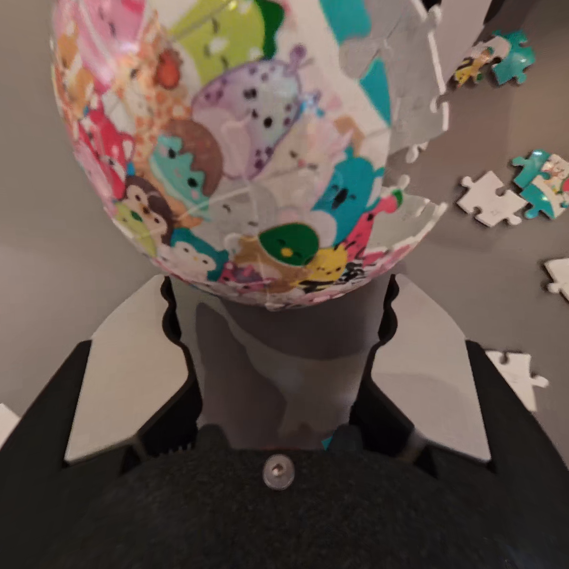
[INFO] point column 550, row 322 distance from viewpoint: 15 cm
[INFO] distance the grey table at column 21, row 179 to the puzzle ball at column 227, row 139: 23 cm
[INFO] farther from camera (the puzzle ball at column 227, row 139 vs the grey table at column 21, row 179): The grey table
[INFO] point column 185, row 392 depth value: 7 cm
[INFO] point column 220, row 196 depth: 5 cm
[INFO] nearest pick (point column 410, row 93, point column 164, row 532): Point column 164, row 532
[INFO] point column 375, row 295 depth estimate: 16 cm
